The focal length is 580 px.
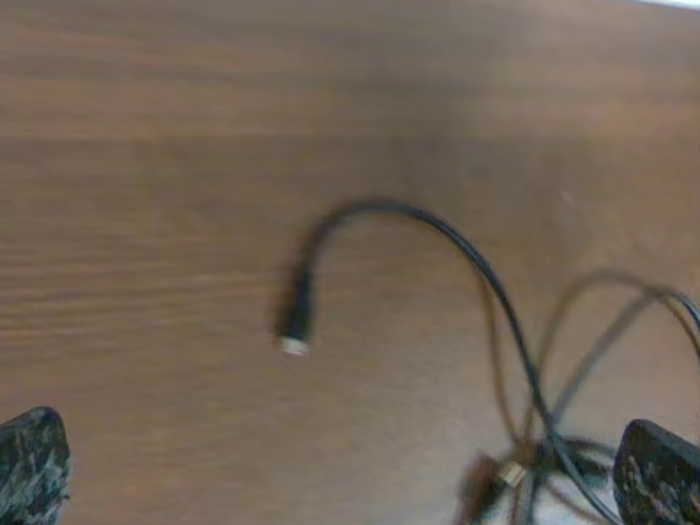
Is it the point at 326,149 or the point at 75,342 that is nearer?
the point at 75,342

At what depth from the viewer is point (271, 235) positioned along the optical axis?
336 millimetres

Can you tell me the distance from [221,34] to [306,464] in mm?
262

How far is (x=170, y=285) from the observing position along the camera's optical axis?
0.307 meters

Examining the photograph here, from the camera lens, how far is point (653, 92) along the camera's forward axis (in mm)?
513

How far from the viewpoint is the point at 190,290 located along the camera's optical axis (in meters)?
0.310

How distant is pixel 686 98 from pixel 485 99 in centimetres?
24.2

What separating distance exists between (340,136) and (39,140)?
0.571 feet

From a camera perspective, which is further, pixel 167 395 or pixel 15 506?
pixel 167 395

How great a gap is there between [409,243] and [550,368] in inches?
5.09

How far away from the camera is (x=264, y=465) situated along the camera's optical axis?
301 mm

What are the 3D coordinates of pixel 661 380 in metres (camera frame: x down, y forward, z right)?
(0.088, 0.424, 0.231)

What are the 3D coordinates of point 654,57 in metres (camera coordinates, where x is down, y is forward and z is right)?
(-0.193, 0.529, 0.287)

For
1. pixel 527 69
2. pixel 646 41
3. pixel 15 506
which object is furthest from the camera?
pixel 646 41

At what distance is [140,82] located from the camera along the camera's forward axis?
32.9cm

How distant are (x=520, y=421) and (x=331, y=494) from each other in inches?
5.26

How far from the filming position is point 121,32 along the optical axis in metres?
0.332

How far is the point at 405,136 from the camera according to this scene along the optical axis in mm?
392

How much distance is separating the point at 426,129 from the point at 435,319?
5.28 inches

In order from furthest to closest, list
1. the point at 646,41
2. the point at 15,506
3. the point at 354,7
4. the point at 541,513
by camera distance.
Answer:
the point at 646,41 > the point at 354,7 > the point at 541,513 > the point at 15,506

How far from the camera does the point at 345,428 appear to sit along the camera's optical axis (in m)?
0.323

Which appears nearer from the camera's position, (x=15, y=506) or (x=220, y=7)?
(x=15, y=506)

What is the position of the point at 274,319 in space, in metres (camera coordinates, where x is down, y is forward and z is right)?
(0.032, 0.324, -0.042)
